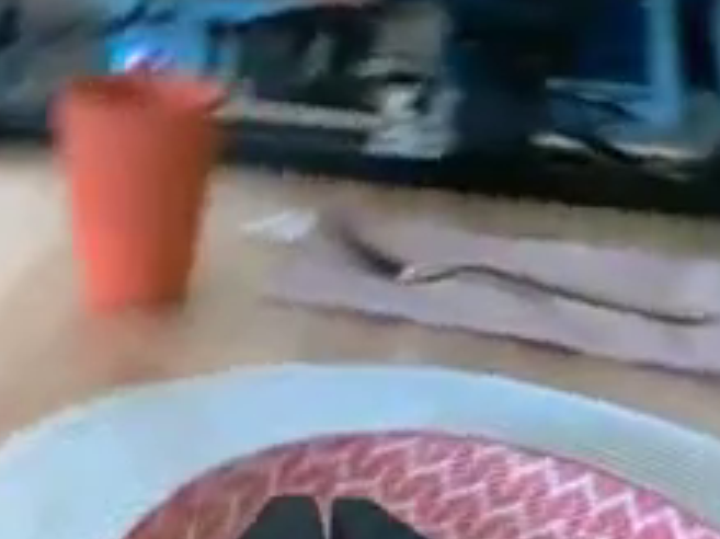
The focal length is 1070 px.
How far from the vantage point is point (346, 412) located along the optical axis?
0.435 m

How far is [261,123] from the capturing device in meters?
0.811

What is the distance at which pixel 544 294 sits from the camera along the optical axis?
56.6 centimetres

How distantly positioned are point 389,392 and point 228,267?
15.5 cm

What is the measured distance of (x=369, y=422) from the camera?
0.431 m

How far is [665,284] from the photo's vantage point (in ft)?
1.928

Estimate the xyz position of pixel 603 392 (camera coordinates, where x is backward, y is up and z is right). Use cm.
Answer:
(-47.2, -5.4, 10.3)

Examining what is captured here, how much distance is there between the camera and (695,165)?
0.746 m

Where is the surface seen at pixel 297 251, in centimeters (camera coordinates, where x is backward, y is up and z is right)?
(-59.8, 0.9, -3.7)

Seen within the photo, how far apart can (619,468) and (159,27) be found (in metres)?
2.144

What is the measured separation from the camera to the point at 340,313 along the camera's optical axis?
1.735 ft

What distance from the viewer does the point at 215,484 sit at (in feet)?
1.148

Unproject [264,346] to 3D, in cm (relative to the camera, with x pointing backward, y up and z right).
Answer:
(-49.1, -3.6, -4.6)

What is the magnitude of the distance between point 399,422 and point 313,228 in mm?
225

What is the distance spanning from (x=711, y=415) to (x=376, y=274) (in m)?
0.191

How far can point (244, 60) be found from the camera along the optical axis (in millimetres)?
2554
